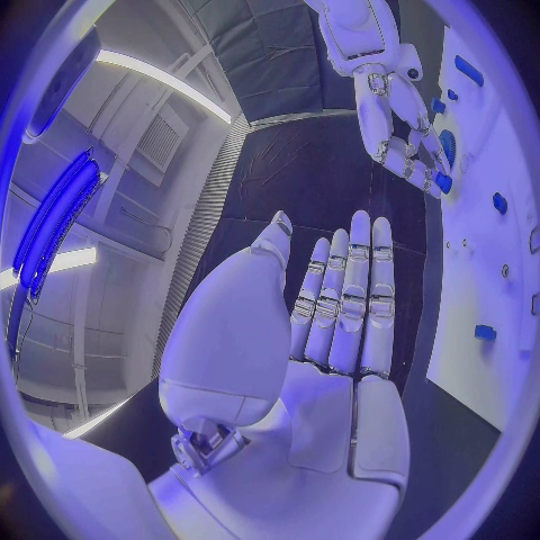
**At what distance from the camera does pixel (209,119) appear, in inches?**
About 72.6 in.

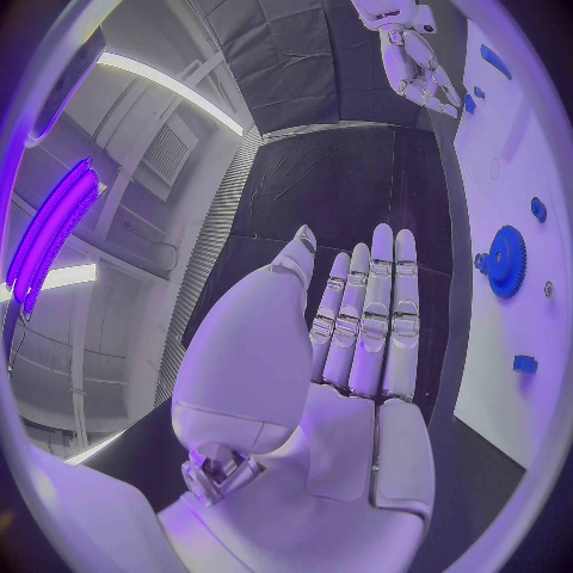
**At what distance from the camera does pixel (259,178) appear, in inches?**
About 45.2 in.

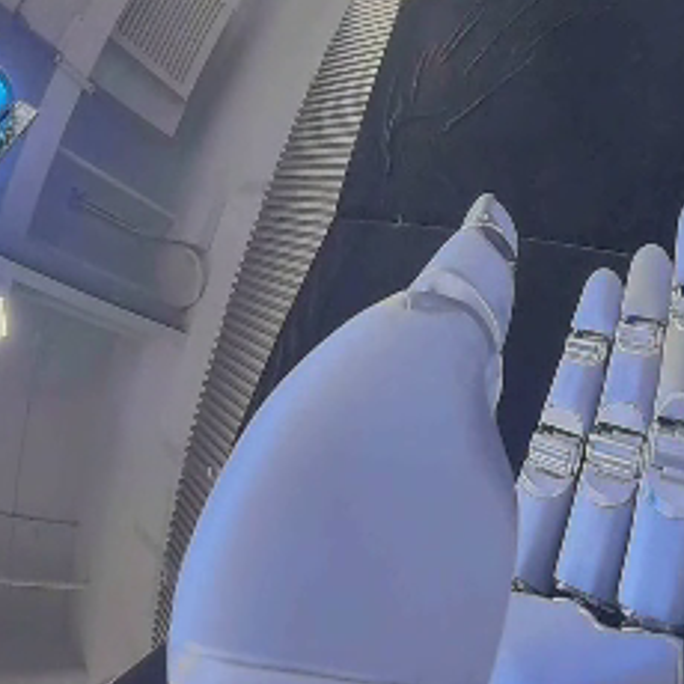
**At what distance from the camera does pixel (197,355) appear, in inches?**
About 69.7 in.

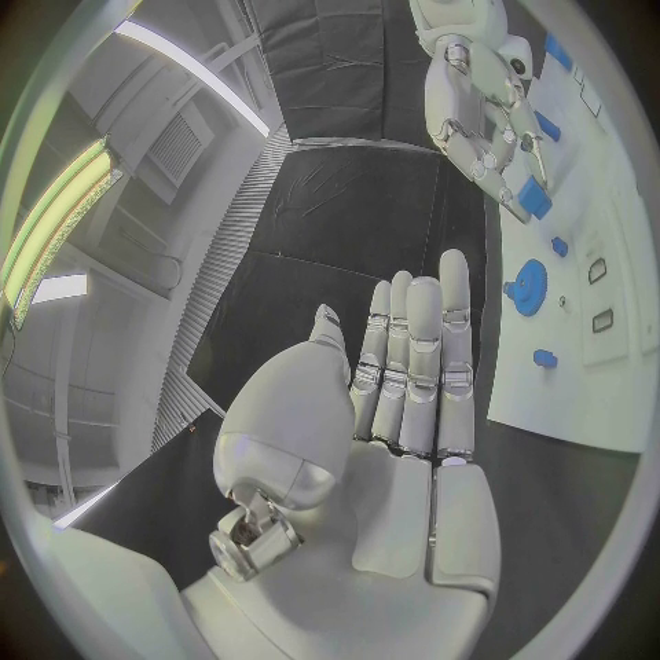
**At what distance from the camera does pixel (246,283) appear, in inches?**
About 40.1 in.

